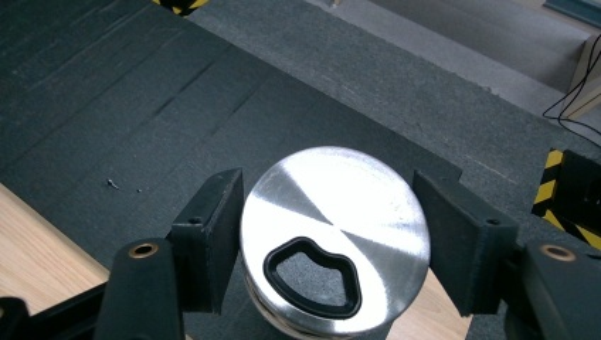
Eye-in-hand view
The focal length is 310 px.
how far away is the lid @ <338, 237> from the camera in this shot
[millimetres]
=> 86 millimetres
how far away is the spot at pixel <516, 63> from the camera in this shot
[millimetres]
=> 1787 millimetres
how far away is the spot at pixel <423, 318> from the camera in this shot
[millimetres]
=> 438 millimetres
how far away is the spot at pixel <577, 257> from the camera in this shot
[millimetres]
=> 64 millimetres
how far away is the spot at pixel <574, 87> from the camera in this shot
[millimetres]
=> 1716 millimetres
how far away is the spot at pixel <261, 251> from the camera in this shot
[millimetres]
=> 83 millimetres
